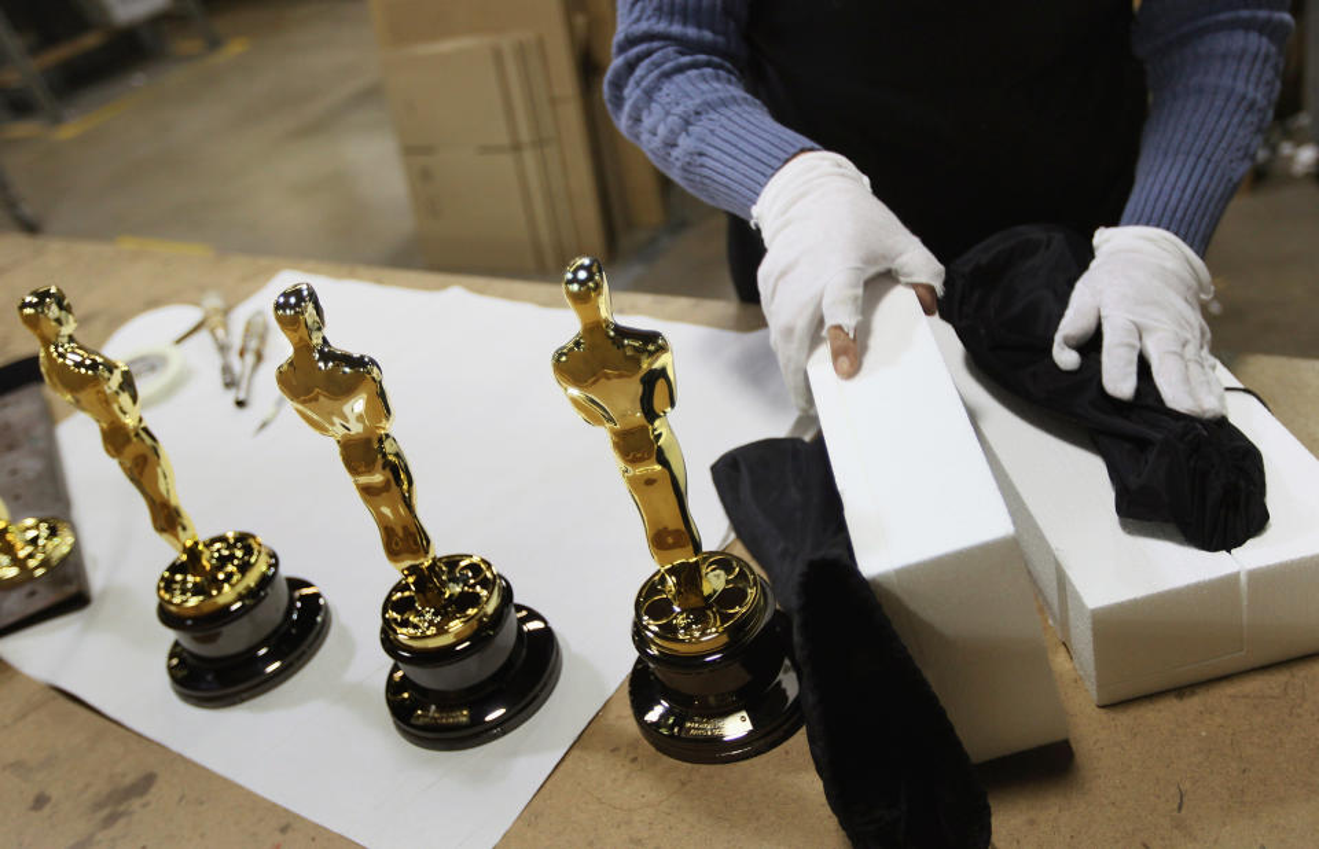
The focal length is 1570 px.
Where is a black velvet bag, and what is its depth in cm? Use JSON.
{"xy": [1121, 432], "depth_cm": 108.6}
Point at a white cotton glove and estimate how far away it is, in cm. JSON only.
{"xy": [826, 256], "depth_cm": 118.8}
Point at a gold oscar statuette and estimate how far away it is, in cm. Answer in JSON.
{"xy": [689, 588], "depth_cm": 104.2}
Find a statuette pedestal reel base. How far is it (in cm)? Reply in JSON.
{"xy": [719, 694], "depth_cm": 105.7}
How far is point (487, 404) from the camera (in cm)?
152.1
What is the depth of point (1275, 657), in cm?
103.0
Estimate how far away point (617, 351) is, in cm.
94.7
